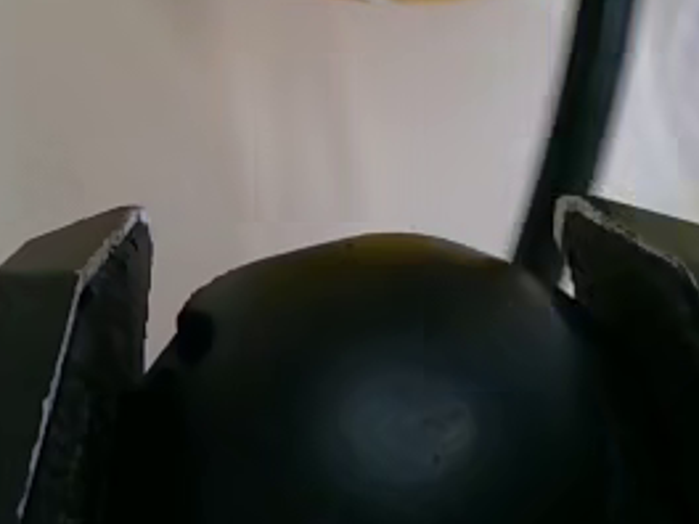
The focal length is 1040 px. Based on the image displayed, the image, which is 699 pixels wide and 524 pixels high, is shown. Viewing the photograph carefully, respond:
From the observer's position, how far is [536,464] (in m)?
0.075

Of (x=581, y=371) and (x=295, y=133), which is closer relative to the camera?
(x=581, y=371)

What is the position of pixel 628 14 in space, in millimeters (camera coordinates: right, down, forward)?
(28, -25, 105)

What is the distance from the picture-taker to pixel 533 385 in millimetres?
79

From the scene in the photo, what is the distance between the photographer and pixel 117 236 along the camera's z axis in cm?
8.7

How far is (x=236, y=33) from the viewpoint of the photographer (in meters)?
0.257

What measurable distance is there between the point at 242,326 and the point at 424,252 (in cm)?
1.7

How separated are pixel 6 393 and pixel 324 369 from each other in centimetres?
2.3

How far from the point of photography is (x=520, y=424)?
3.00 inches

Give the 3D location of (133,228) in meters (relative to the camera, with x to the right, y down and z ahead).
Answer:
(-0.020, -0.003, 0.094)

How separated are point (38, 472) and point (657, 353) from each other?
4.6cm

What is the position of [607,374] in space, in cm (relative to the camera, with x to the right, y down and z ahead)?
(2.0, 0.9, 8.3)

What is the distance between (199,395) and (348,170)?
0.204m

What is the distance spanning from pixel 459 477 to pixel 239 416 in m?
0.016

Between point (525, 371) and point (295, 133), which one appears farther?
point (295, 133)

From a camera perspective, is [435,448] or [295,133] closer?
[435,448]

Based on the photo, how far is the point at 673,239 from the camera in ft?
0.274

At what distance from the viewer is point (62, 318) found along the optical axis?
0.237 feet

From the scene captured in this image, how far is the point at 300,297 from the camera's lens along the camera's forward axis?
0.271 ft

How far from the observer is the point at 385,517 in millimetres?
71
